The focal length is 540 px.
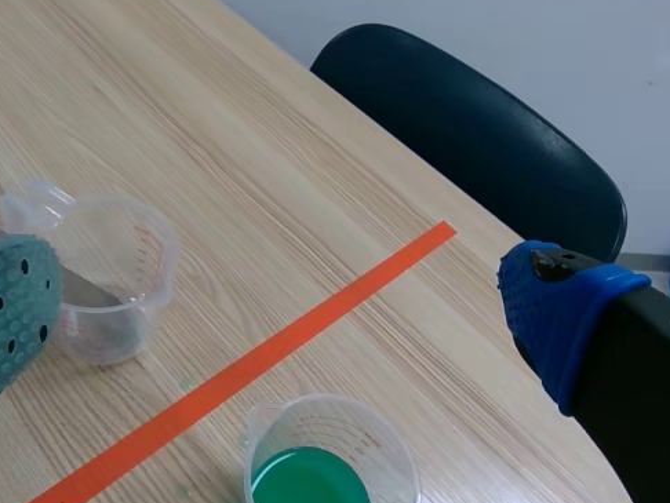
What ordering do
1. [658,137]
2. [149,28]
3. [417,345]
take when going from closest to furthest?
1. [417,345]
2. [149,28]
3. [658,137]

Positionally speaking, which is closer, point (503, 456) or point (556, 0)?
point (503, 456)

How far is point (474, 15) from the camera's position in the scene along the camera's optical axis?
3.230ft

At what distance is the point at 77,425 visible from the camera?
345 millimetres

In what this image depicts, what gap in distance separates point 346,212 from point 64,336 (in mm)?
289

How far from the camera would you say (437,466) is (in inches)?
15.57

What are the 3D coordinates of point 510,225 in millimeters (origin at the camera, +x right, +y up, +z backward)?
(203, 30, -626)

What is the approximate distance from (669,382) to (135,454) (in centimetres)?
33.9

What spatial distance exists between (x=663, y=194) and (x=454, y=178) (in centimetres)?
111.9

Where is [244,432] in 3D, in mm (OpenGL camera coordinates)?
(-62, -124, -372)

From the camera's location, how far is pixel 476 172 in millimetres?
641

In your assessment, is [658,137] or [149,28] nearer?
[149,28]

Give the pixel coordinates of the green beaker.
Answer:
[315, 496]

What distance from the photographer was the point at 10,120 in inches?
19.59

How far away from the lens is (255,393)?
39.3 centimetres

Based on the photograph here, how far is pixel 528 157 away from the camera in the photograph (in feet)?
2.021

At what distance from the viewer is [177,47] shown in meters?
0.650

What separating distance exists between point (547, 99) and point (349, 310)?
913 millimetres
